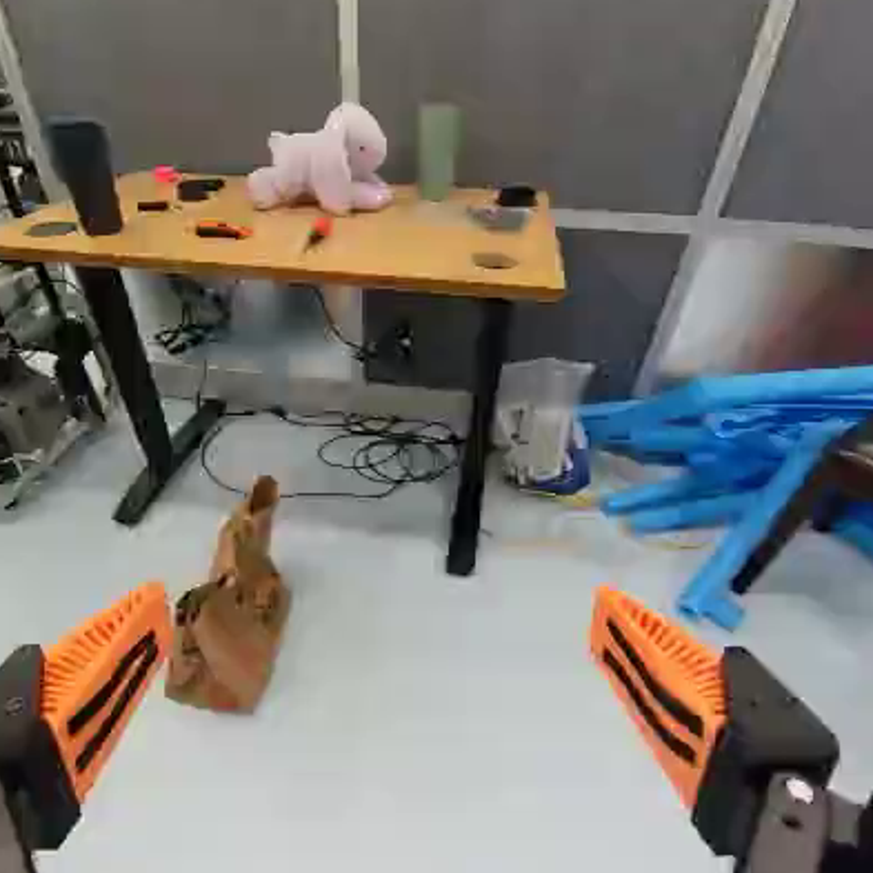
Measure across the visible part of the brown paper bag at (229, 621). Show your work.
Physical span ≈ 45.0 cm
Edges: (207, 706), (267, 479)
Span in pixels = sqrt((267 - 207)^2 + (706 - 479)^2) = 235 px
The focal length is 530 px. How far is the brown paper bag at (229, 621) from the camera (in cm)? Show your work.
Depth = focal length * physical span / span in pixels = 530 * 45.0 / 235 = 101.5 cm
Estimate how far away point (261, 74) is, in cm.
121.4
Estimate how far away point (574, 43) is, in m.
1.092
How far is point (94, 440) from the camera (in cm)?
167.5
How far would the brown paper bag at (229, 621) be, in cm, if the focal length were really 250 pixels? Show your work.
Depth = focal length * physical span / span in pixels = 250 * 45.0 / 235 = 47.9 cm
